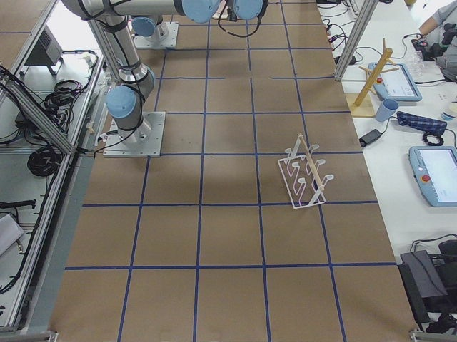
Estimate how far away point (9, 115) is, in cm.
215.3
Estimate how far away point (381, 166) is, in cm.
123.1
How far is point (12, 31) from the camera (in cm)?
158.1
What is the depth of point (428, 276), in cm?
91.1
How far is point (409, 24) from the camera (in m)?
1.776
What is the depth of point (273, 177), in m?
1.122
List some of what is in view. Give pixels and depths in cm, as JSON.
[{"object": "blue checked cloth", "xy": [417, 122], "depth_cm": 130.6}, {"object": "black power adapter", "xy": [374, 135], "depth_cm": 130.0}, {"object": "white paper cup", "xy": [450, 113], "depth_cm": 130.5}, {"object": "aluminium frame post", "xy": [363, 18], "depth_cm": 112.3}, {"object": "wooden mug tree stand", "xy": [364, 103], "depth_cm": 140.2}, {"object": "white wire cup rack", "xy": [300, 171], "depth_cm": 113.6}]
